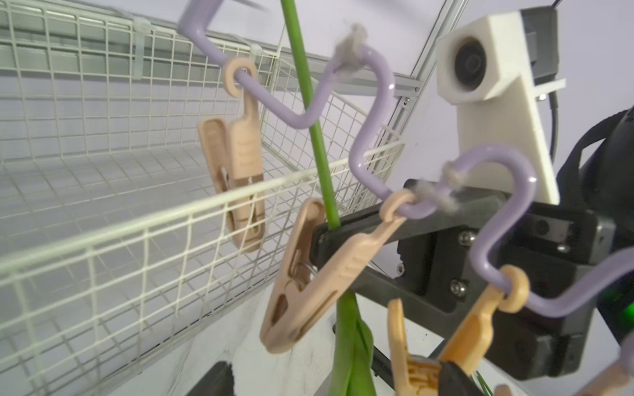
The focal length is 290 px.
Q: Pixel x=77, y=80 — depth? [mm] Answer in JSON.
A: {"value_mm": 200}
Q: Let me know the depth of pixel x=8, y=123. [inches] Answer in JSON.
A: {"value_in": 7.7}
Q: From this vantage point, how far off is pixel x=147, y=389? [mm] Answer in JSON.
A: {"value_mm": 389}
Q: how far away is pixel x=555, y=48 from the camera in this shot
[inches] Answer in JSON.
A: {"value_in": 5.2}
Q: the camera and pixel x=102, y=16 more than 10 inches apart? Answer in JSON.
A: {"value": false}
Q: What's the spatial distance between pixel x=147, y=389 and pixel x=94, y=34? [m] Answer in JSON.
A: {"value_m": 0.391}
